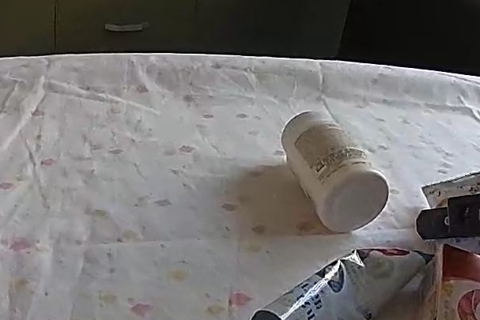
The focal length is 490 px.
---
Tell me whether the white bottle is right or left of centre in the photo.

Right

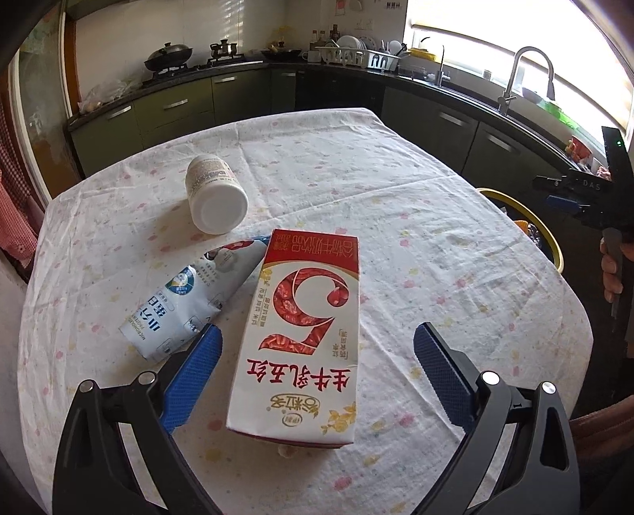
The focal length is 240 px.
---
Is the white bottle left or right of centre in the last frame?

Left

